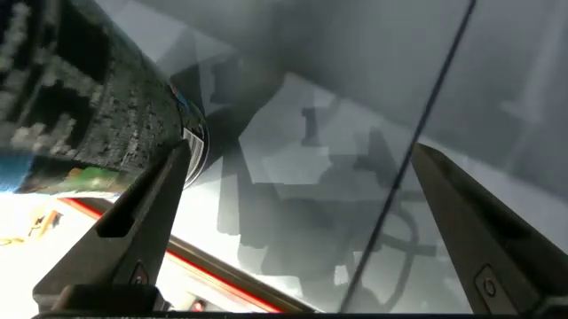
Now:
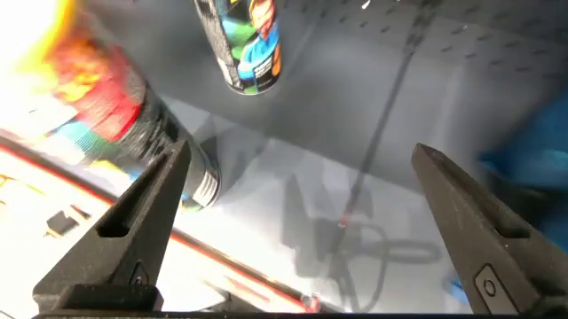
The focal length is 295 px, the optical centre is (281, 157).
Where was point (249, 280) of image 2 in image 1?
[236, 290]
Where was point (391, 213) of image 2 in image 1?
hidden
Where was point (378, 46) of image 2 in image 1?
out of view
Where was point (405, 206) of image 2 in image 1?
hidden
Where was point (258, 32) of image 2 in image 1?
out of view
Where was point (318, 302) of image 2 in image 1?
out of view
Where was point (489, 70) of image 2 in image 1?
out of view
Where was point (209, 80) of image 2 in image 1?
out of view
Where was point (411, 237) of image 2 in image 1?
hidden
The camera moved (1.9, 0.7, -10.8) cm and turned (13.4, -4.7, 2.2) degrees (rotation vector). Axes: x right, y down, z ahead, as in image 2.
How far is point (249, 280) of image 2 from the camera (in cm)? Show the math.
Same point in image 1: (236, 290)
Lens distortion: small
Corrected for the turn = (236, 290) rotated by (-13.4, 4.7, -2.2) degrees = (263, 384)
Parallax in y = 384 - 280 = 104 px
Pixels from centre = 384 - 157 = 227 px
Depth = (focal length · move down - pixels from centre · move ahead) / parallax = (295 · 0.7 - 227 · (-10.8)) / 104 = (206.5 - (-2451.6)) / 104 = 2658.1 / 104 = 25.6 cm
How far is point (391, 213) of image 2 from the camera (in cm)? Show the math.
Same point in image 1: hidden, so can't triangulate
Estimated depth ≈ 27.6 cm
